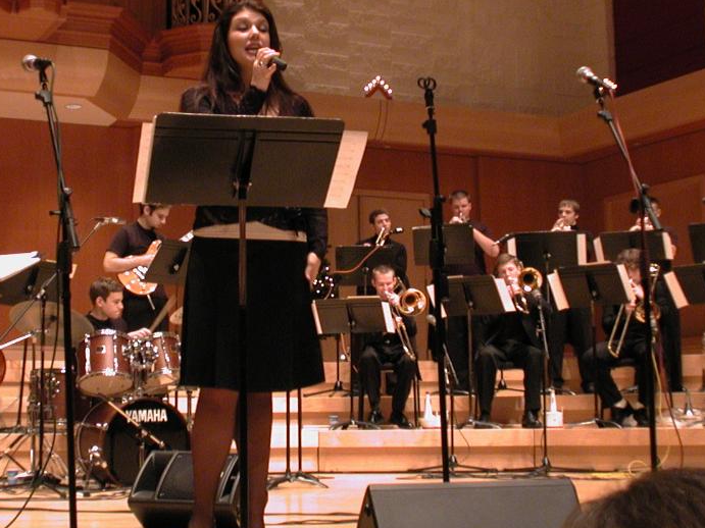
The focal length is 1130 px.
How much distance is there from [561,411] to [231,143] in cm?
616

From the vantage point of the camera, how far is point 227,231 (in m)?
3.16

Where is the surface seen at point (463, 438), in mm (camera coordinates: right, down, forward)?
(700, 1104, 7301)

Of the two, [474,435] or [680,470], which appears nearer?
[680,470]

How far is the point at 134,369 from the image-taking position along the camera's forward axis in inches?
232

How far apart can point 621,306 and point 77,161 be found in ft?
15.7

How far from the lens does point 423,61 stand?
11620 mm

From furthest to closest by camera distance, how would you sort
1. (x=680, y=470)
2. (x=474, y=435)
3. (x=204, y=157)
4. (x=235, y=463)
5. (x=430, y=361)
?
(x=430, y=361) > (x=474, y=435) > (x=235, y=463) > (x=204, y=157) > (x=680, y=470)

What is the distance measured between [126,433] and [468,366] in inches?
115

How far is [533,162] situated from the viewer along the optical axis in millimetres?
12122

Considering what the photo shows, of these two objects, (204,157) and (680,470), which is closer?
(680,470)

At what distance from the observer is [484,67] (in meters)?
12.0

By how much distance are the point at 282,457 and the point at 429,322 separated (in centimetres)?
325

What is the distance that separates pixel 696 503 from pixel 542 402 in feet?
22.3

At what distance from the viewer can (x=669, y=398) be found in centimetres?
763

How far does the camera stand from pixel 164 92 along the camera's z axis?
967 centimetres

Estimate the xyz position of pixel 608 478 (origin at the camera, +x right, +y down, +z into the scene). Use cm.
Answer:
(145, 121, 660)

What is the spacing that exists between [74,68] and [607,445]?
16.3ft

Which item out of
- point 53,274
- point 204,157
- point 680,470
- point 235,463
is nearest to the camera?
point 680,470

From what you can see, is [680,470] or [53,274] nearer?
[680,470]

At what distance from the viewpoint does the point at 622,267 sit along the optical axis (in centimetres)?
719

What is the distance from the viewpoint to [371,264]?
26.0ft

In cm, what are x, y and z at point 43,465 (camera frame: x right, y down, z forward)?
(-157, 102, 573)
